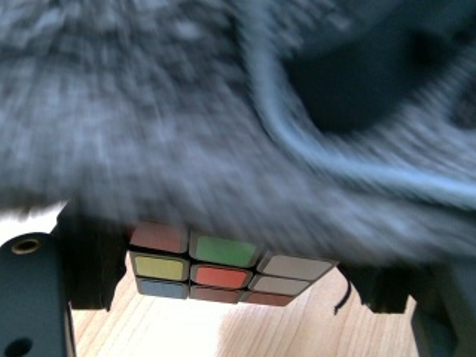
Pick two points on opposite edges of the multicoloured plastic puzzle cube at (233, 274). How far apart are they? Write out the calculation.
True size ≈ 5.7 cm
Opposite edges: (132, 255), (305, 289)
Size in pixels = √((305 - 132)² + (289 - 255)²) = 176 px
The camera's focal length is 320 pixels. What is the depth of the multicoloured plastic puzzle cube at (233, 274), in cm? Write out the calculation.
Distance from the camera = focal length × true size / size in pixels = 320 × 5.7 / 176 = 10.4 cm
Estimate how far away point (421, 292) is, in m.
0.070
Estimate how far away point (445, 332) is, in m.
0.063
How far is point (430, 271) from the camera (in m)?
0.065
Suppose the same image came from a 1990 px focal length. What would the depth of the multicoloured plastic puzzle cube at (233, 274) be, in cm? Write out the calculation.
Distance from the camera = focal length × true size / size in pixels = 1990 × 5.7 / 176 = 64.4 cm
